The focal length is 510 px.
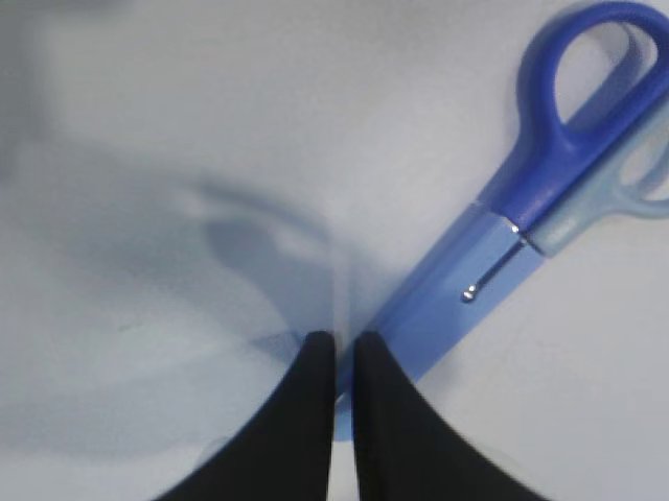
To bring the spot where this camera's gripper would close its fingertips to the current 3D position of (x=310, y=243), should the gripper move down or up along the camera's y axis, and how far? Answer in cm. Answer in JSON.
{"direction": "up", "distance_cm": 2.9}

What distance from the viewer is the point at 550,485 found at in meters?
0.151

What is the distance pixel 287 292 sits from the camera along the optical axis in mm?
120

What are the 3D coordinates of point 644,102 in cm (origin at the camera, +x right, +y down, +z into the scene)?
(7.0, -2.9, 11.7)

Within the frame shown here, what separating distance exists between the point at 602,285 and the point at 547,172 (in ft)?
0.125

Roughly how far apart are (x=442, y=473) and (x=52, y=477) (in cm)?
10.2

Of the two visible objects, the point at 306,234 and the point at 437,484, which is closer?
the point at 437,484

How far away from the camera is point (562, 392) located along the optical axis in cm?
14.2

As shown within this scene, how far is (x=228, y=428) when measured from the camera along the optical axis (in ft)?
0.418

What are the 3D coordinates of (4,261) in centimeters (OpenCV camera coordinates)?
(-6.8, 0.6, 10.7)

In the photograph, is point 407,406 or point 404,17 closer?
point 407,406

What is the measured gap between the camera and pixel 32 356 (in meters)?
0.114

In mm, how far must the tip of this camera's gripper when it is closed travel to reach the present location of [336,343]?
7

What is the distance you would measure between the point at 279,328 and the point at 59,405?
0.052 meters

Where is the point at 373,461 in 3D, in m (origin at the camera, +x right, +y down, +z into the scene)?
(0.006, 0.035, 0.080)

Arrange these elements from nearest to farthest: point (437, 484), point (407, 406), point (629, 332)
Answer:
point (437, 484)
point (407, 406)
point (629, 332)

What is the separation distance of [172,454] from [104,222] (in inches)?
2.36

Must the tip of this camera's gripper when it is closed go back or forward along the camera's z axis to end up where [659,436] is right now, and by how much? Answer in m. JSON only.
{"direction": "forward", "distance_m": 0.033}

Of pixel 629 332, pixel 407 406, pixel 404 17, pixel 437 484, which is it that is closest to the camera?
pixel 437 484

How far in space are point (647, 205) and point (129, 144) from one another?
0.399 feet

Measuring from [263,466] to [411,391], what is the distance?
0.103 feet

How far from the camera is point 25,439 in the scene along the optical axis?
11.9 cm

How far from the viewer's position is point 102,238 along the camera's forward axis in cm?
10.9

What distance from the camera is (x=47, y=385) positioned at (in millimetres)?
116

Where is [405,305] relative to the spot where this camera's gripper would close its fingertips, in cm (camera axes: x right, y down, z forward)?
(1.5, -1.4, 0.3)

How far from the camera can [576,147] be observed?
11.7cm
